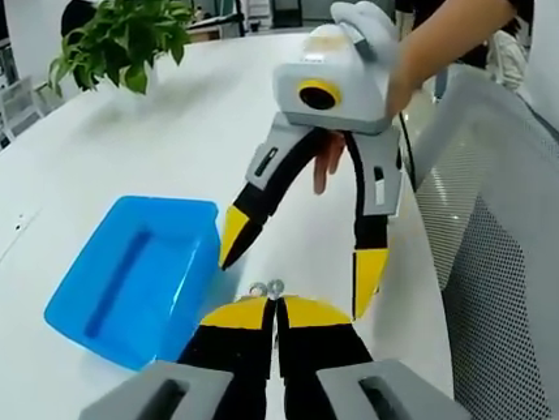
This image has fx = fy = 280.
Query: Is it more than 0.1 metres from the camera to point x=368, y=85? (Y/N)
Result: Y.
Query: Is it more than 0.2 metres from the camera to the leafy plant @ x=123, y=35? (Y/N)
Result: Y.
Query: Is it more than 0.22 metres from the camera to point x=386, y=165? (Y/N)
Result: N.
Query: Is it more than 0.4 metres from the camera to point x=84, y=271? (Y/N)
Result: N.
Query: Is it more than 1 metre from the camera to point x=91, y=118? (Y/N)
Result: N.
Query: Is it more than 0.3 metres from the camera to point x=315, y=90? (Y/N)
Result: N.
